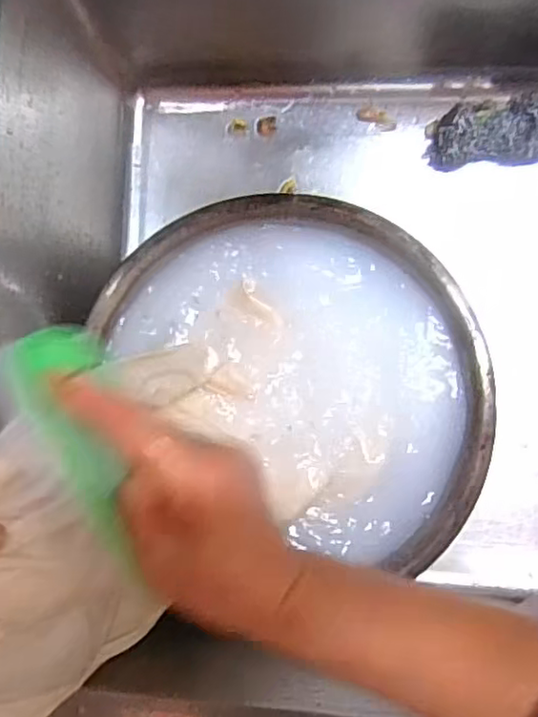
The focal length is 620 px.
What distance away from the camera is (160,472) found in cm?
25.5

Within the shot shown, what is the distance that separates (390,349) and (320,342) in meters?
0.059

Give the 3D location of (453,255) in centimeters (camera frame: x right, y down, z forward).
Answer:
(18.3, -10.2, 62.0)

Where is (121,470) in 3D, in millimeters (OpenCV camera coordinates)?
(-62, 47, 260)

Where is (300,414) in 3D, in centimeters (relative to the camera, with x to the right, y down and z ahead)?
(2.7, 4.8, 53.0)

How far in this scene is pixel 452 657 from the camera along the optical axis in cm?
25.4

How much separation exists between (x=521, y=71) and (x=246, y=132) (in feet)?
0.898

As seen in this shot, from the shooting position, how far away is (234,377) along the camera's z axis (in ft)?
1.719

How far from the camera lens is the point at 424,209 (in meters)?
0.627

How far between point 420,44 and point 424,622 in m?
0.508

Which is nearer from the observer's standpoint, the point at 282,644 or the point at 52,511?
the point at 282,644

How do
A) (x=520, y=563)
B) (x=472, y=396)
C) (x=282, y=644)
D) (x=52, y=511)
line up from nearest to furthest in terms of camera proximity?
(x=282, y=644), (x=52, y=511), (x=472, y=396), (x=520, y=563)

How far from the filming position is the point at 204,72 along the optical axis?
2.116ft

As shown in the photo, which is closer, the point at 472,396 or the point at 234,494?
the point at 234,494

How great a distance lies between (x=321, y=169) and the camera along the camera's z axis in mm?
640

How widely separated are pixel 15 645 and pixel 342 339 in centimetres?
32.9

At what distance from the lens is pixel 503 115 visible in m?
0.579

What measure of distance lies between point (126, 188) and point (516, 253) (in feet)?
1.294

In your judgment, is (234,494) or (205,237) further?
(205,237)

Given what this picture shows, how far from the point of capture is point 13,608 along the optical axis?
312 millimetres

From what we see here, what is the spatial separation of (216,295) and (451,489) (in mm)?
256

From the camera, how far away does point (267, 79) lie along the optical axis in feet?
2.121

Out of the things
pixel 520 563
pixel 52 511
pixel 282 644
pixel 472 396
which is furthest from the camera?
pixel 520 563
